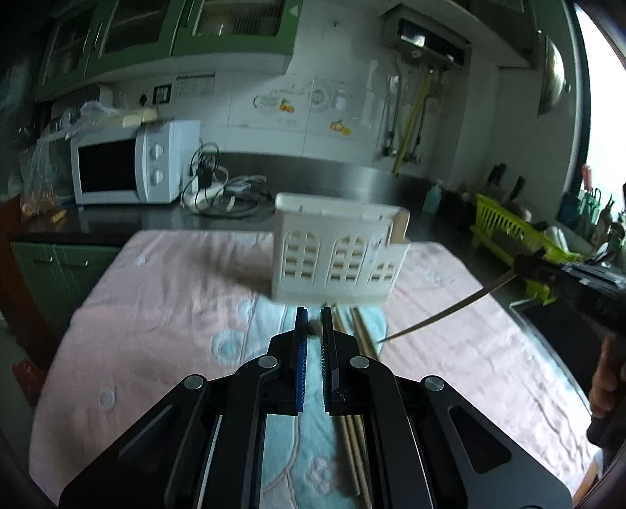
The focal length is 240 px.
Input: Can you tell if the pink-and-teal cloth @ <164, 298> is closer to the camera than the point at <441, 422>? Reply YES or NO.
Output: NO.
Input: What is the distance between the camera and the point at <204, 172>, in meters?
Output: ~0.683 meters.
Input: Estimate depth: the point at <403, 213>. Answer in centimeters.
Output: ~35.3 centimeters.
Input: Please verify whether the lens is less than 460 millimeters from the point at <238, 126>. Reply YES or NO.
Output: NO.
